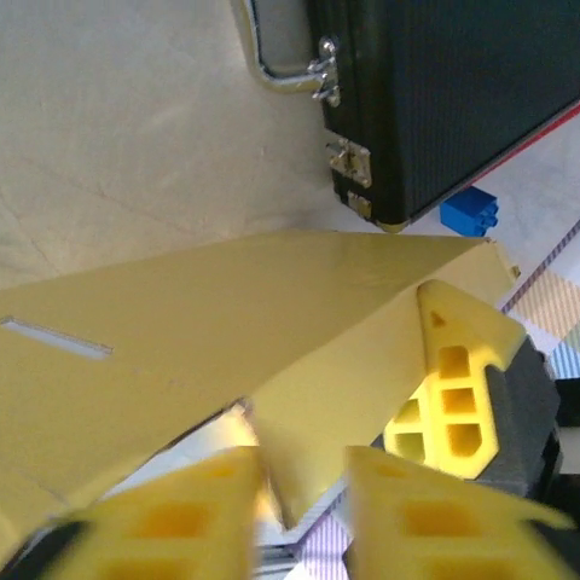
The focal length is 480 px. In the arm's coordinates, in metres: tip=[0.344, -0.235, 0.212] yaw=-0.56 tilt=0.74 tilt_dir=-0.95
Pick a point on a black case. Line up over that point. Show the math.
Black case: pixel (448, 83)
Going straight down, the gripper lands at: (256, 418)
Error right in the picture: about 0.199 m
Error up in the picture: about 0.006 m
Picture right, in the arm's axes = (cos(yaw), sin(yaw)) = (cos(-0.56), sin(-0.56)) = (0.847, -0.531)
Picture up, in the arm's axes = (-sin(yaw), cos(yaw)) = (0.531, 0.847)
Move = error right * picture right + error up * picture up = 0.199 * (0.847, -0.531) + 0.006 * (0.531, 0.847) = (0.172, -0.101) m
New position = tip + move = (0.344, -0.235) + (0.172, -0.101) = (0.516, -0.336) m
Distance to move = sqrt(0.172^2 + (-0.101)^2) = 0.199 m
Lined up already (within 0.02 m)? 0.199 >= 0.02, so no
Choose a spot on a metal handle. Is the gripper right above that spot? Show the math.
Metal handle: pixel (320, 77)
Going straight down, the gripper lands at: (256, 418)
Error right in the picture: about 0.143 m
Error up in the picture: about 0.012 m
Picture right, in the arm's axes = (cos(yaw), sin(yaw)) = (cos(-0.56), sin(-0.56)) = (0.847, -0.531)
Picture up, in the arm's axes = (-sin(yaw), cos(yaw)) = (0.531, 0.847)
Move = error right * picture right + error up * picture up = 0.143 * (0.847, -0.531) + 0.012 * (0.531, 0.847) = (0.127, -0.066) m
New position = tip + move = (0.344, -0.235) + (0.127, -0.066) = (0.471, -0.301) m
Distance to move = sqrt(0.127^2 + (-0.066)^2) = 0.143 m
Lined up (within 0.02 m)? 0.143 >= 0.02, so no
